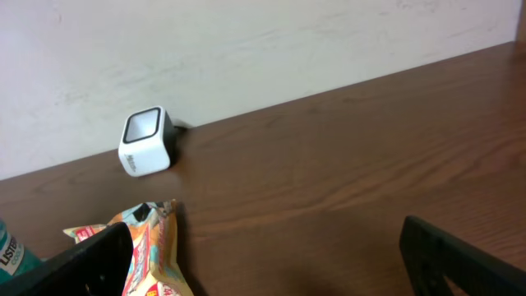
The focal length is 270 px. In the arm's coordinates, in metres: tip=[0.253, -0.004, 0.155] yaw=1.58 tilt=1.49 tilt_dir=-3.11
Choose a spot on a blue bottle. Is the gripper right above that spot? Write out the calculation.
Blue bottle: pixel (19, 260)
Going straight down, the gripper lands: below the picture
Offset right in the picture ≈ -0.288 m
Offset up in the picture ≈ 0.116 m
Picture right, in the arm's axes = (cos(yaw), sin(yaw)) = (cos(1.58), sin(1.58)) = (-0.009, 1.000)
Picture up, in the arm's axes = (-sin(yaw), cos(yaw)) = (-1.000, -0.009)
Move = offset right * picture right + offset up * picture up = -0.288 * (-0.009, 1.000) + 0.116 * (-1.000, -0.009) = (-0.113, -0.289) m
Goal = tip + move = (0.253, -0.004) + (-0.113, -0.289) = (0.140, -0.293) m
Length of the move = sqrt((-0.113)^2 + (-0.289)^2) = 0.310 m
Lined up (within 0.02 m)? 0.310 >= 0.02, so no
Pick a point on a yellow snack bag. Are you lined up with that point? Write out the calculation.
Yellow snack bag: pixel (154, 279)
Going straight down, the gripper lands: below the picture
Offset right in the picture ≈ -0.124 m
Offset up in the picture ≈ 0.075 m
Picture right, in the arm's axes = (cos(yaw), sin(yaw)) = (cos(1.58), sin(1.58)) = (-0.009, 1.000)
Picture up, in the arm's axes = (-sin(yaw), cos(yaw)) = (-1.000, -0.009)
Move = offset right * picture right + offset up * picture up = -0.124 * (-0.009, 1.000) + 0.075 * (-1.000, -0.009) = (-0.074, -0.125) m
Goal = tip + move = (0.253, -0.004) + (-0.074, -0.125) = (0.179, -0.129) m
Length of the move = sqrt((-0.074)^2 + (-0.125)^2) = 0.145 m
Lined up (within 0.02 m)? 0.145 >= 0.02, so no
